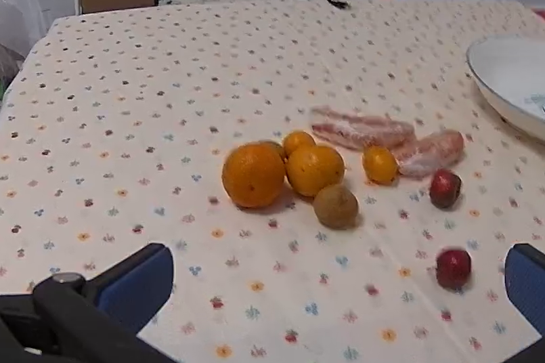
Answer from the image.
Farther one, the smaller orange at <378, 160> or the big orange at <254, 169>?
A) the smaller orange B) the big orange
A
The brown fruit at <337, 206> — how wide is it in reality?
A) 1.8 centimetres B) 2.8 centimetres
B
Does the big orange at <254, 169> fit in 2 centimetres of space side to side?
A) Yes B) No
B
